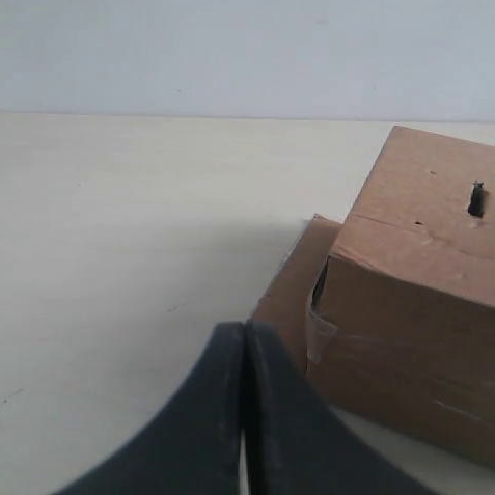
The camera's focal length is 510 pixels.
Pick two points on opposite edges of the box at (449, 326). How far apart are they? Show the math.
Physical size: about 20.9 cm
Opposite edges: (422, 438), (494, 149)
Apparent size = sqrt((494 - 422)^2 + (438 - 149)^2) = 298 px
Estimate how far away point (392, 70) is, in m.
0.65
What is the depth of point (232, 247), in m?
0.44
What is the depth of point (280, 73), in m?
0.65
